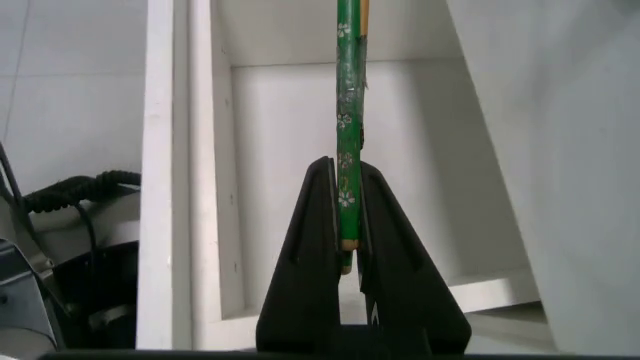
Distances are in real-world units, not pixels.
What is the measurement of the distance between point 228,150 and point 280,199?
79 millimetres

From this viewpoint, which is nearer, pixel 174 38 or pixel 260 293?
pixel 174 38

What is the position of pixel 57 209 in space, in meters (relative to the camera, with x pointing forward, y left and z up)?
(0.492, 0.398, -0.051)

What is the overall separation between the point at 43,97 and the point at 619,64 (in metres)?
1.064

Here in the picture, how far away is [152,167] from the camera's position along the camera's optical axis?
0.636 ft

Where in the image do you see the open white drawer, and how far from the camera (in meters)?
(190, 149), 0.236 meters

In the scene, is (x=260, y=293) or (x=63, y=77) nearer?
(x=260, y=293)

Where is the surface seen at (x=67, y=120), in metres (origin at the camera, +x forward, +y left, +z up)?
(0.791, 0.614, 0.135)

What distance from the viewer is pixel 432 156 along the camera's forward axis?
1.305ft

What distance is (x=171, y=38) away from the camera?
223 millimetres

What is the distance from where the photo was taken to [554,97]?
0.155 metres

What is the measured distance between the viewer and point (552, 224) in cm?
16.2

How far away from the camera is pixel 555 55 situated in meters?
0.152

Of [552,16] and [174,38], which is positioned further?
[174,38]

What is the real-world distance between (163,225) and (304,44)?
0.896 feet

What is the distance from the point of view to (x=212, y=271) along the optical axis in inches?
8.72

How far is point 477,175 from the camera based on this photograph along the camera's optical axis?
15.70 inches

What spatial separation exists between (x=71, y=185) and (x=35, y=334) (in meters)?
0.309
